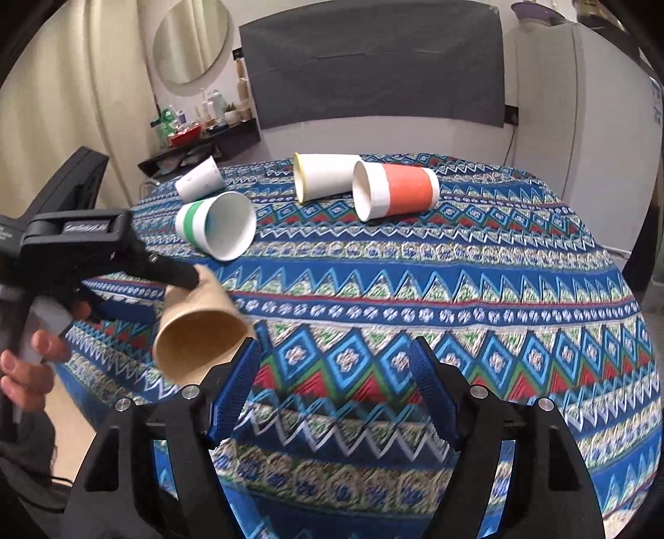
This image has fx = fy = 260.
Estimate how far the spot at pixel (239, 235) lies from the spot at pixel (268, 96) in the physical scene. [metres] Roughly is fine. 1.09m.
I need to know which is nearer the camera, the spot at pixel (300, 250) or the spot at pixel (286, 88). The spot at pixel (300, 250).
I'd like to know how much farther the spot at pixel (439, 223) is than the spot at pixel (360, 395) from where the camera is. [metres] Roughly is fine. 0.13m.
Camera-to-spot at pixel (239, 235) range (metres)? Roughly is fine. 0.29m.
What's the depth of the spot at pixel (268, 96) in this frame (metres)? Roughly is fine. 0.98m.
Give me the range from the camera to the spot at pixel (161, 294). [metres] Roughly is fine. 0.24m.
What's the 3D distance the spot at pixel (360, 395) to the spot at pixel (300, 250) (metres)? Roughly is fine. 0.17m.
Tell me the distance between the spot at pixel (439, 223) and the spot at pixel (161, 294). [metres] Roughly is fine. 0.33m.
